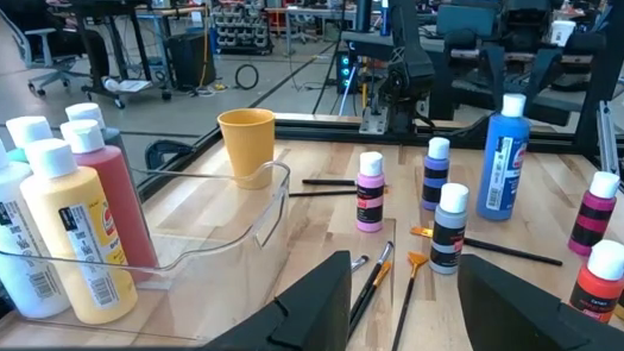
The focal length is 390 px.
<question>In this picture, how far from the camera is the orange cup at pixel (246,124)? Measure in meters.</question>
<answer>Around 0.568 m.</answer>
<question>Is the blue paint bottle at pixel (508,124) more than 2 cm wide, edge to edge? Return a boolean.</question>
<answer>True</answer>
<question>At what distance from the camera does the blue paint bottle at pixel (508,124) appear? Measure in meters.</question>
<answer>Estimated at 0.448 m.</answer>
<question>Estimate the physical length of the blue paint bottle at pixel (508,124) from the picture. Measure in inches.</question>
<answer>Somewhere around 6.4 in.</answer>
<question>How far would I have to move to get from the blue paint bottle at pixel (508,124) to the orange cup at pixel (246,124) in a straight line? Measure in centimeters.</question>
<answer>roughly 36.4 cm</answer>
